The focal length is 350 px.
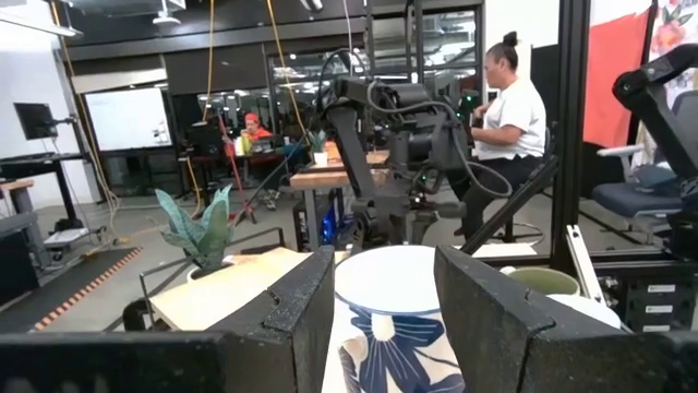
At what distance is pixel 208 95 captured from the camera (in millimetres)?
4776

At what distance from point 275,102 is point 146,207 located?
242.7 centimetres

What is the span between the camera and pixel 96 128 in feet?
16.432

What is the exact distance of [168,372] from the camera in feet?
0.118

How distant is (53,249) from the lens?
11.414 feet

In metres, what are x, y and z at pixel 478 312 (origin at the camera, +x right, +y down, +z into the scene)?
(0.027, 0.025, 0.076)

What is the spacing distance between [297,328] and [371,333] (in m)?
0.112

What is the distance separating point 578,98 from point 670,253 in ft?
1.260

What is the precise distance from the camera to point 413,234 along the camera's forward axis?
57.5 cm

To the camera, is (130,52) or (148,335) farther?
(130,52)

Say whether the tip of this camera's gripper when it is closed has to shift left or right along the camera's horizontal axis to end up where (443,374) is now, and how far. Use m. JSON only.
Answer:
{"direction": "right", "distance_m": 0.032}

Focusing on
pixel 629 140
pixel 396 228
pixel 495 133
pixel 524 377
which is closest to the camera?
pixel 524 377

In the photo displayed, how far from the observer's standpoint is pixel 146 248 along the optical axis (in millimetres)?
3717

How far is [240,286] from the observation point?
17.34 inches

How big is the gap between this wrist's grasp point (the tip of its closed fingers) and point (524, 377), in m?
0.054

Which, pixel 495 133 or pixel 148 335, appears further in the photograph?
pixel 495 133

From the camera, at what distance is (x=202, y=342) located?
0.114ft

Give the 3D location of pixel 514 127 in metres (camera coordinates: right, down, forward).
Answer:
(0.949, -0.420, 2.054)

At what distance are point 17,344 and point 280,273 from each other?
1.479ft

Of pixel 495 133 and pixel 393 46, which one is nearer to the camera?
pixel 495 133

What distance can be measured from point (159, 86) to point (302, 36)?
2126 millimetres

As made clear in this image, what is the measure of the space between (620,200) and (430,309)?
9.092ft

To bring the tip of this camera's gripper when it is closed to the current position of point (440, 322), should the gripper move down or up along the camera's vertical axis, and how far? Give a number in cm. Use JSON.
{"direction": "down", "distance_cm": 3.6}

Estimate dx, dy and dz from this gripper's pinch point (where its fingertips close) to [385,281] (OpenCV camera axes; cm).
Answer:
(0.7, 2.4, 7.6)

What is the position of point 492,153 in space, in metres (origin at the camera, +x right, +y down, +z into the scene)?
(0.885, -0.288, 2.219)

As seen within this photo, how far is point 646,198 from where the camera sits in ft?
7.402

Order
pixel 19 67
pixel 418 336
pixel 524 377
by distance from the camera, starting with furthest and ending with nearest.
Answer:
pixel 19 67, pixel 418 336, pixel 524 377
